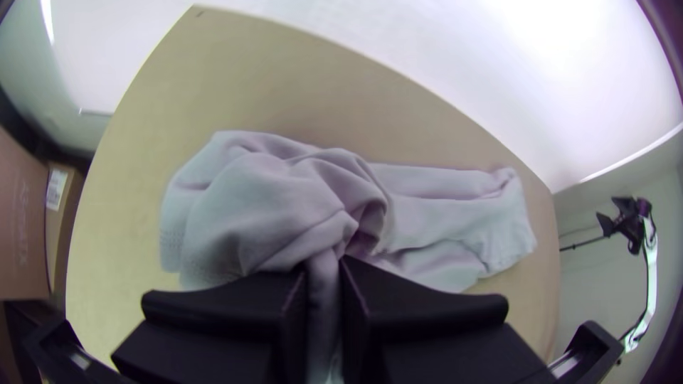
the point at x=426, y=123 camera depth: 0.350 m.
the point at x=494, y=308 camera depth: 0.038 m.
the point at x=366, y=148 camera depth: 0.276 m.
